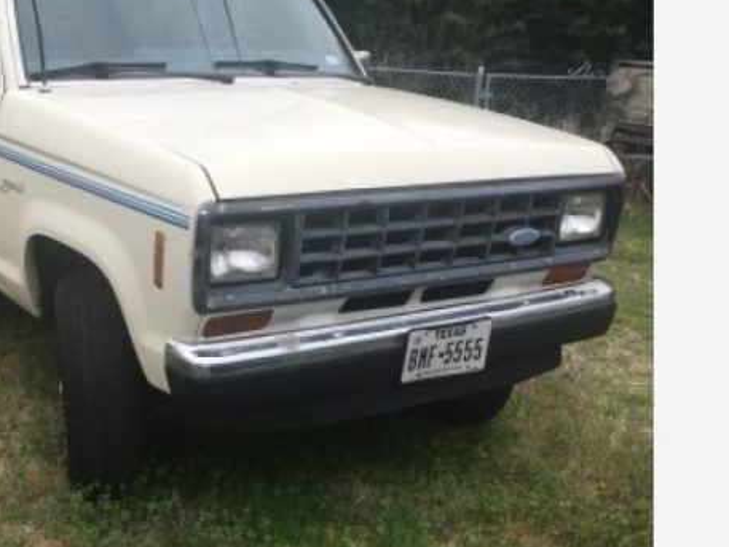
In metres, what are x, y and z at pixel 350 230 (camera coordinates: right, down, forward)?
(-0.04, -0.12, 2.93)

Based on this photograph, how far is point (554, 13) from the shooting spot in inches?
559

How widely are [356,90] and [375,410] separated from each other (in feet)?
5.01

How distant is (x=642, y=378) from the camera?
5104 mm

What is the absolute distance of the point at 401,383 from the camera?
10.3ft

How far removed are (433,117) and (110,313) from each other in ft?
4.35

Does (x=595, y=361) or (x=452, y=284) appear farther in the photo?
(x=595, y=361)

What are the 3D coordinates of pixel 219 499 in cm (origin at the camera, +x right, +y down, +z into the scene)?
(-50, 79, 341)

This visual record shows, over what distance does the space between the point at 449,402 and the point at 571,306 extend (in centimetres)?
84

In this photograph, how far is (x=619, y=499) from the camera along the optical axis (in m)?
3.80

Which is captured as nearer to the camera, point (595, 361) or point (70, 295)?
point (70, 295)

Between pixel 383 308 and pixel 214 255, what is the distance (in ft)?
2.18

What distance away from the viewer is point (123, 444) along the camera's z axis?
321cm

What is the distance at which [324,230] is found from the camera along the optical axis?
9.44 ft

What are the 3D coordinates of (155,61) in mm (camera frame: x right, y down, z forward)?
(-792, -804, 3802)

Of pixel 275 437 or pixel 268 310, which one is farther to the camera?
pixel 275 437

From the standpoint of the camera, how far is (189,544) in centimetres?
313

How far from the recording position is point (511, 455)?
13.3 ft

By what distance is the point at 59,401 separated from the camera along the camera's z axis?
413 cm

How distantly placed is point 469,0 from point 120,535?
42.0 feet

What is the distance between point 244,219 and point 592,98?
9.48 m

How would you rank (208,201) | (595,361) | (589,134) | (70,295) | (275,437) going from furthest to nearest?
(589,134) > (595,361) > (275,437) > (70,295) > (208,201)

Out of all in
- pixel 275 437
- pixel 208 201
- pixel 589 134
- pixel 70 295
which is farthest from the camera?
pixel 589 134
